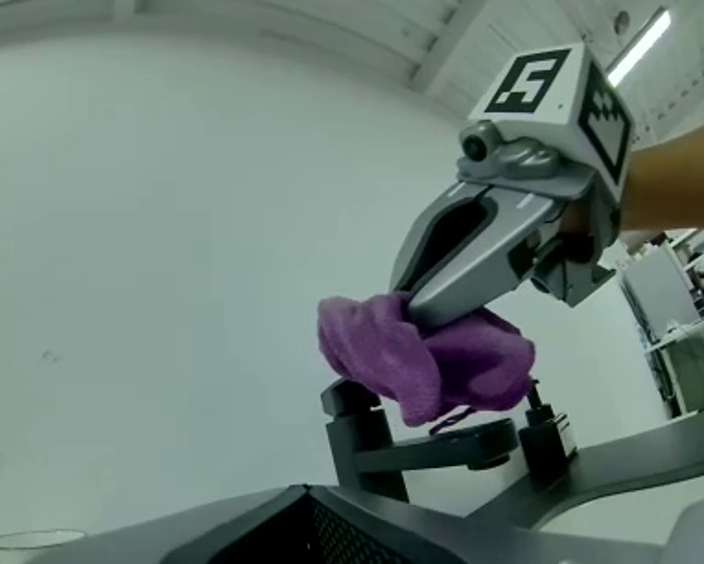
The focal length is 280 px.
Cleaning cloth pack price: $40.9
1. Hey, which is nearer the camera, the point at (x=369, y=397) or the spot at (x=428, y=445)?
The spot at (x=428, y=445)
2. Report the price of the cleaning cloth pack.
$40.9
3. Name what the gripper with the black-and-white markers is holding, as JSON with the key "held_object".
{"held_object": "purple cloth"}
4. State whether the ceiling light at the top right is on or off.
It is on
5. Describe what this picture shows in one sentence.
A hand-held grey gripper with black-and-white square markers pinches a purple cloth above some dark equipment, with a pale wall behind and shelves at the right.
